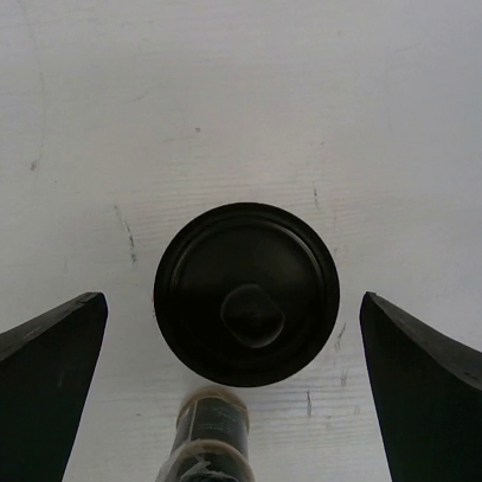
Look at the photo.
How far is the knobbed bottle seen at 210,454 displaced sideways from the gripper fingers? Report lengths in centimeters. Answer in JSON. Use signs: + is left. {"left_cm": 1.0}
